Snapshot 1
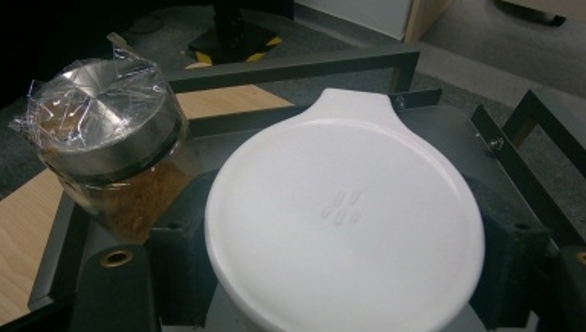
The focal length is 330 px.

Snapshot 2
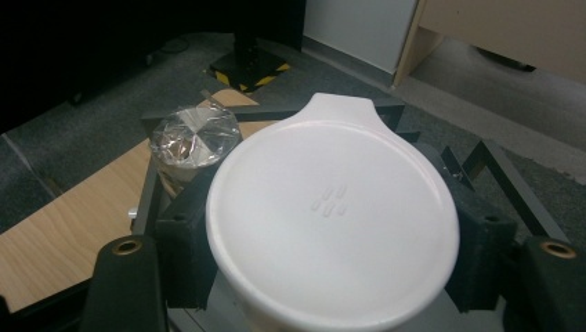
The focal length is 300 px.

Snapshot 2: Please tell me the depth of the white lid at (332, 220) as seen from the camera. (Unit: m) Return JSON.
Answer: {"answer_m": 0.08}
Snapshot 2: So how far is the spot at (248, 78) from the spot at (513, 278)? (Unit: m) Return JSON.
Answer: {"answer_m": 1.66}
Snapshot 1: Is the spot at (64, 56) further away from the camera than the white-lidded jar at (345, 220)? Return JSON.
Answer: {"answer": true}
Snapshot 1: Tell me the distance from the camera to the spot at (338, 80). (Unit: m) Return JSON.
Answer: {"answer_m": 1.57}
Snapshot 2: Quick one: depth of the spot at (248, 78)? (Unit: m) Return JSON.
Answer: {"answer_m": 1.63}
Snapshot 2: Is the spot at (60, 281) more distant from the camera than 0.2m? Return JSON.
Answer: {"answer": true}
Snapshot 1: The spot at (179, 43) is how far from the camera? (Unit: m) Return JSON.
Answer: {"answer_m": 1.68}
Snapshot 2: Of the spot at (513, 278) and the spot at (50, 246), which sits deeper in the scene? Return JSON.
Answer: {"answer": "spot at (50, 246)"}
